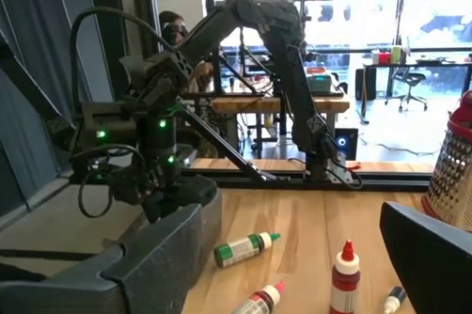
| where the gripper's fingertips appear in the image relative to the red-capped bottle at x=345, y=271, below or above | above |
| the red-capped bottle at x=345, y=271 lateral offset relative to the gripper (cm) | 8.0 right |
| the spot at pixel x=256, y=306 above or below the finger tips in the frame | below |
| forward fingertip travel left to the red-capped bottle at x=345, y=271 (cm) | 20.3 |
